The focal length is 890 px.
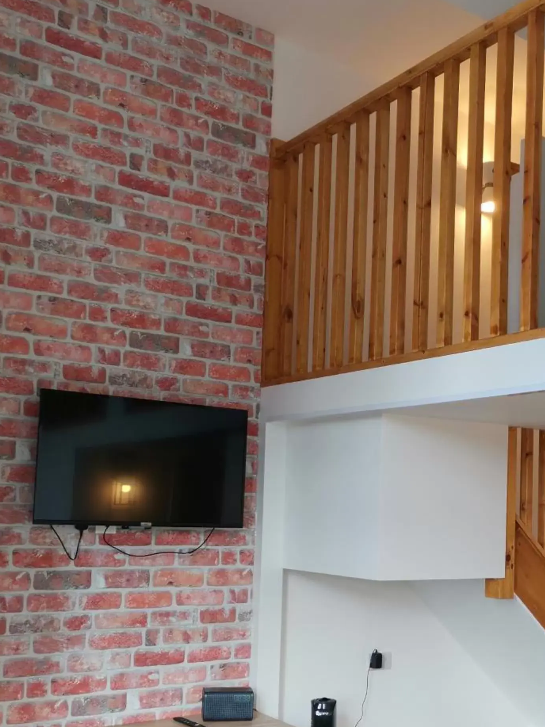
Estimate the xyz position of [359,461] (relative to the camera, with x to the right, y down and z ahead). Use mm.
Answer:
(346, 389, 3477)

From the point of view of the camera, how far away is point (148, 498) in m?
3.49

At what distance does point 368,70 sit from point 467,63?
0.83 metres

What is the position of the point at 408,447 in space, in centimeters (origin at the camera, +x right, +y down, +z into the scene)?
(53, 33, 340)

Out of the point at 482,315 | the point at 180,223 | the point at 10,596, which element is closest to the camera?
the point at 10,596

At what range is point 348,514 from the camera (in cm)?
351

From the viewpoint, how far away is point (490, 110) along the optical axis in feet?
16.8

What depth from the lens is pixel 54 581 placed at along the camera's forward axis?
338cm

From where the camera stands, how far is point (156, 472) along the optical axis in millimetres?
3523

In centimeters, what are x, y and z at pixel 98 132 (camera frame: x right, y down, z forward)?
(-69, -91, 369)

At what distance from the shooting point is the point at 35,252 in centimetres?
350

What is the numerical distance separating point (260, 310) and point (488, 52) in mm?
1895

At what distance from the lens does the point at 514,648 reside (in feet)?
13.5

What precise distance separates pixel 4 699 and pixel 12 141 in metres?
2.07

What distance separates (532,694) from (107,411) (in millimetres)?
2697

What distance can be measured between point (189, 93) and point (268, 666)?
250 cm

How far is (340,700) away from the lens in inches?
159

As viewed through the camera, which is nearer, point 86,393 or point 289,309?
point 86,393

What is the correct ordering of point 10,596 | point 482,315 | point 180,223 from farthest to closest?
point 482,315
point 180,223
point 10,596

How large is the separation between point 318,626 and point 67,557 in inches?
49.1

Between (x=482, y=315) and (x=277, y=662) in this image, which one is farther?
(x=482, y=315)

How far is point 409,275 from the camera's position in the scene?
16.8 ft

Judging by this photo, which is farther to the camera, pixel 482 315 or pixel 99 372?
pixel 482 315
